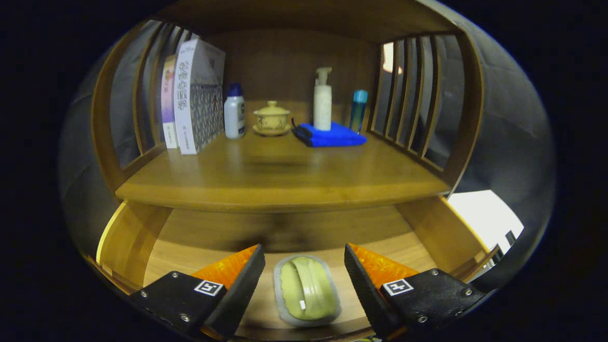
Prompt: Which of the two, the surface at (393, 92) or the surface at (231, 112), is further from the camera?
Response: the surface at (393, 92)

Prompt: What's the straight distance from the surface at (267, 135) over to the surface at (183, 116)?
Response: 18.6 cm

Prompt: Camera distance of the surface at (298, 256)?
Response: 21.8 cm

